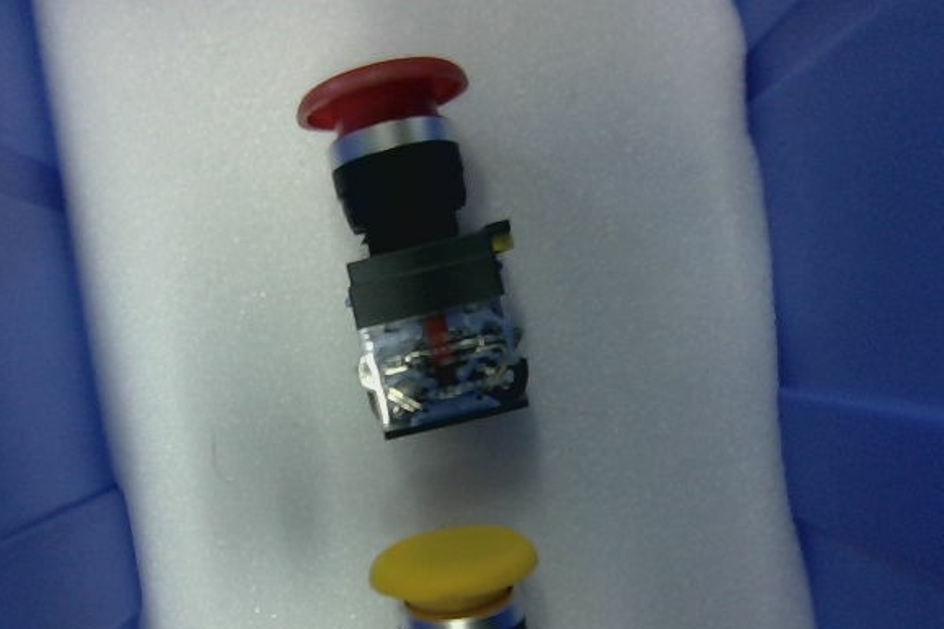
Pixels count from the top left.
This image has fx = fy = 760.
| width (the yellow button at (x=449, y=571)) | 1.5 inches |
